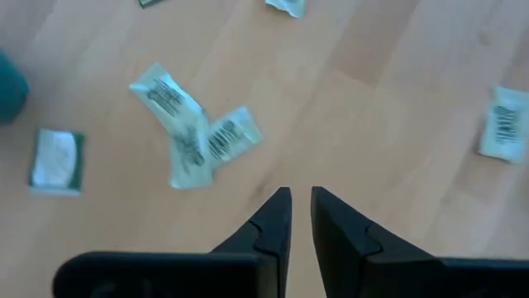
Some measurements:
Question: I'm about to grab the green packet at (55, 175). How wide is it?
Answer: Something like 4.1 centimetres.

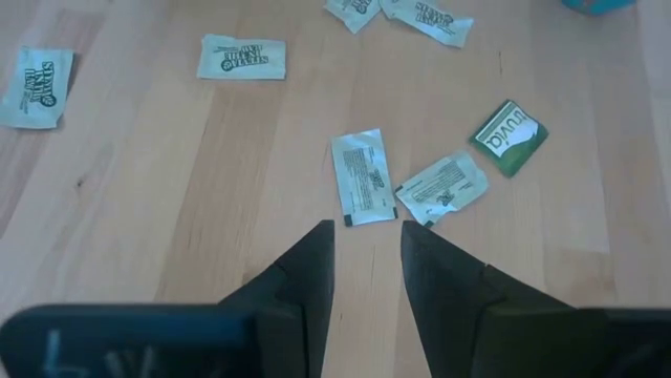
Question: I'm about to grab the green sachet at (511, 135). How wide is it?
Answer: Something like 3.9 centimetres.

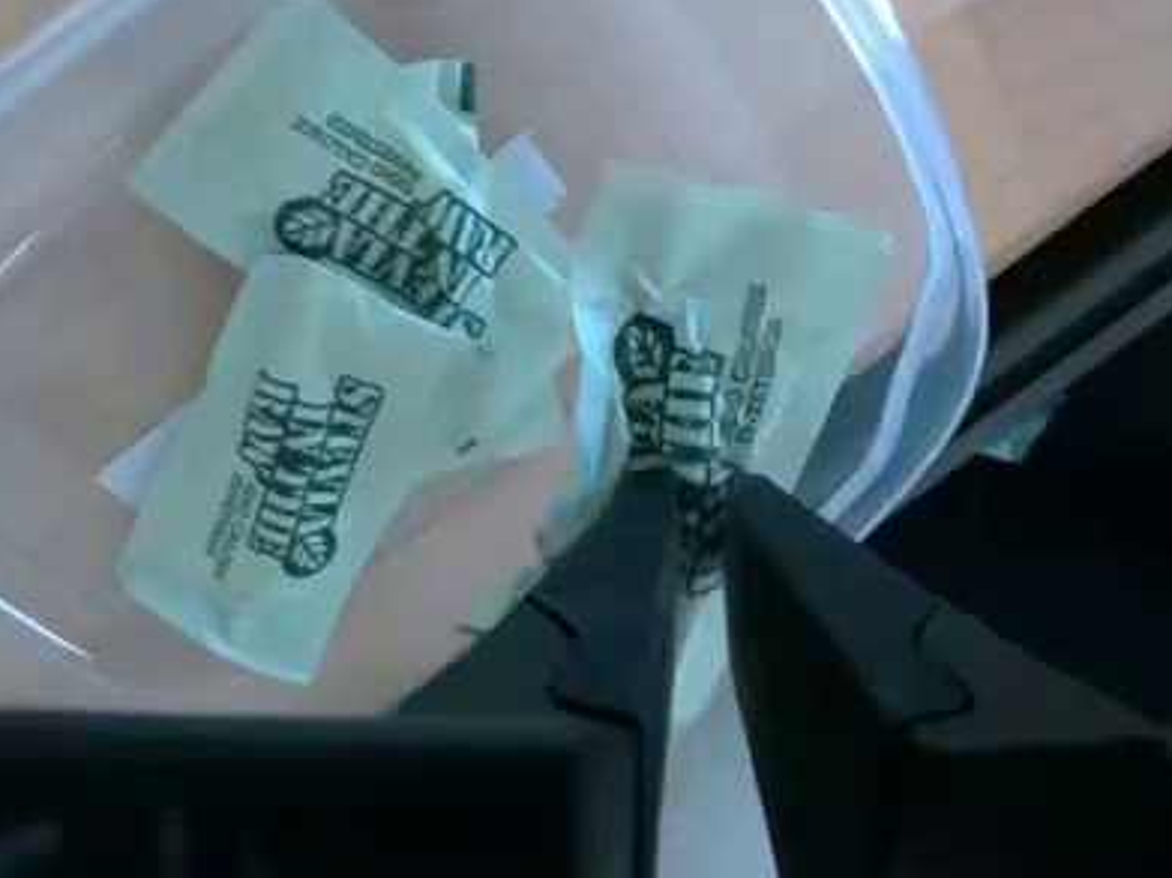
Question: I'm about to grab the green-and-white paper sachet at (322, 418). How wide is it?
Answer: Something like 3.3 centimetres.

